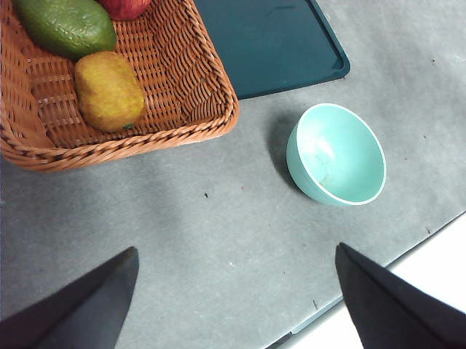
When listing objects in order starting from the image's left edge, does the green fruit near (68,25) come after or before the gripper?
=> Before.
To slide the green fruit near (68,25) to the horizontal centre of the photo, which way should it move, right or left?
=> Right.
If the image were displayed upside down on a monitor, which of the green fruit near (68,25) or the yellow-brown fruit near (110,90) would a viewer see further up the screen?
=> The yellow-brown fruit.
